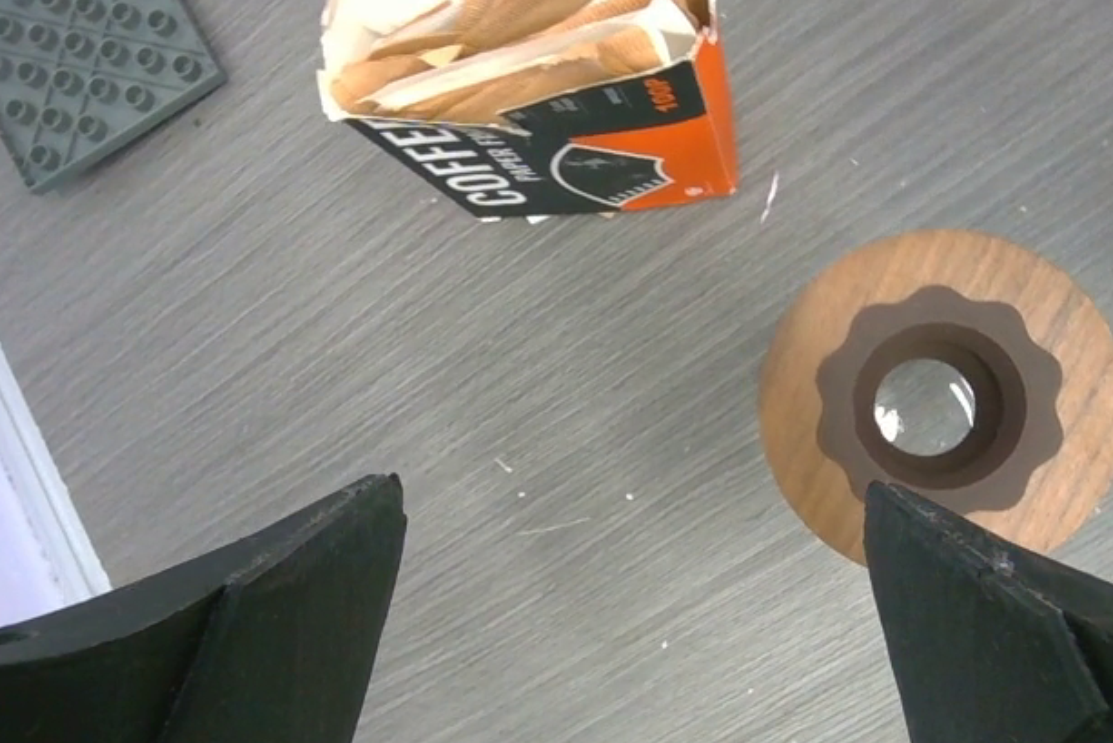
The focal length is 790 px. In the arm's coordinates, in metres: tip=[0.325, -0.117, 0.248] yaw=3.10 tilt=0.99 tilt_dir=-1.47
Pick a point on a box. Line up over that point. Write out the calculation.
Box: pixel (620, 146)
Where the gripper would land: (741, 487)
Error right in the picture ~ -0.038 m
Error up in the picture ~ 0.136 m
Picture right, in the arm's axes = (cos(yaw), sin(yaw)) = (cos(3.10), sin(3.10)) = (-0.999, 0.042)
Picture up, in the arm's axes = (-sin(yaw), cos(yaw)) = (-0.042, -0.999)
Move = error right * picture right + error up * picture up = -0.038 * (-0.999, 0.042) + 0.136 * (-0.042, -0.999) = (0.032, -0.137) m
Target = tip + move = (0.325, -0.117) + (0.032, -0.137) = (0.357, -0.254) m
Length of the move = sqrt(0.032**2 + (-0.137)**2) = 0.141 m
Lined up already (within 0.02 m)? 0.141 >= 0.02, so no
